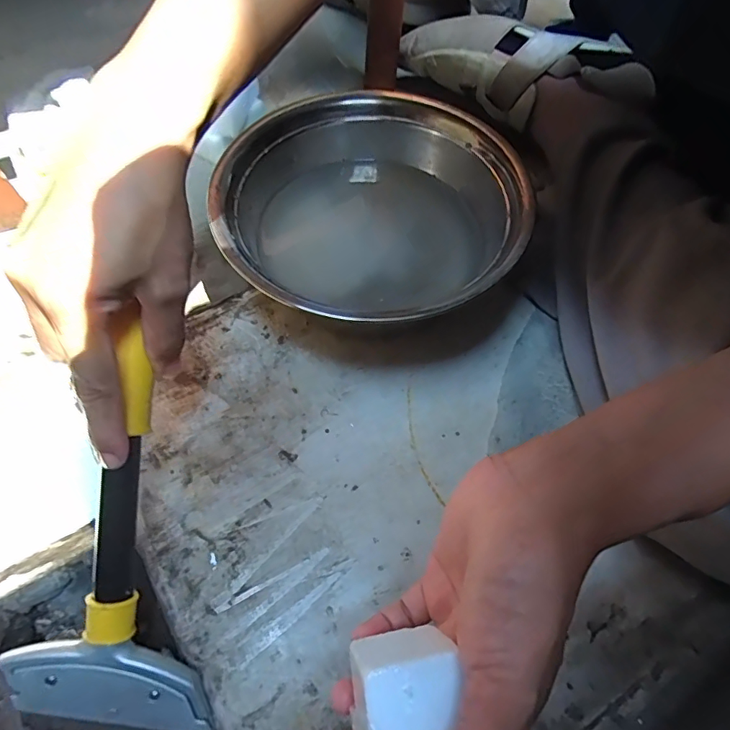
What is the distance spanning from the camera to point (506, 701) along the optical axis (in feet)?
0.50

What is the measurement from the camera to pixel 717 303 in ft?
0.86

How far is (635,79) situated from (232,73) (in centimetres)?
39.8

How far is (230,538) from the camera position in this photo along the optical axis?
31.4cm

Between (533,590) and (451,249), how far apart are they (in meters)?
0.29

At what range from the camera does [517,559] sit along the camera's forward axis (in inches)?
6.51

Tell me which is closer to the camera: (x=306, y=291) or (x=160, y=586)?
(x=160, y=586)

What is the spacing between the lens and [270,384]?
0.37m

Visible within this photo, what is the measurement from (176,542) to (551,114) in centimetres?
47.4

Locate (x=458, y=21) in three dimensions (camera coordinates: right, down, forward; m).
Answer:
(0.089, -0.328, 0.473)

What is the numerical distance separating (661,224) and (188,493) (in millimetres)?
356

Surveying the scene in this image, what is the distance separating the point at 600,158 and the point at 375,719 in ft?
1.43

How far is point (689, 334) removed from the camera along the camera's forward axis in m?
0.26

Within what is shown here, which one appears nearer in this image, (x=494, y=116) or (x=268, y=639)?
(x=268, y=639)

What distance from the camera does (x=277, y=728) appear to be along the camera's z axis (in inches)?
10.42

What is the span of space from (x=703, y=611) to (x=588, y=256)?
24.1 cm

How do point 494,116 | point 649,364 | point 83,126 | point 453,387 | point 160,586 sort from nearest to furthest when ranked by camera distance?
point 649,364
point 160,586
point 453,387
point 83,126
point 494,116

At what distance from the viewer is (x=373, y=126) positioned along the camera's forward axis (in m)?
0.42

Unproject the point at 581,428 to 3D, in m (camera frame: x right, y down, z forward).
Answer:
(0.090, 0.027, 0.202)

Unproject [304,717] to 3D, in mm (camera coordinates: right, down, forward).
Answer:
(-33, 192, 267)

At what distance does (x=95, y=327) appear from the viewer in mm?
215

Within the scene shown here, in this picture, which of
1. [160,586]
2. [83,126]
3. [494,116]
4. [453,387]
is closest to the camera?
[160,586]

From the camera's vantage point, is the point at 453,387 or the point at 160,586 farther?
the point at 453,387
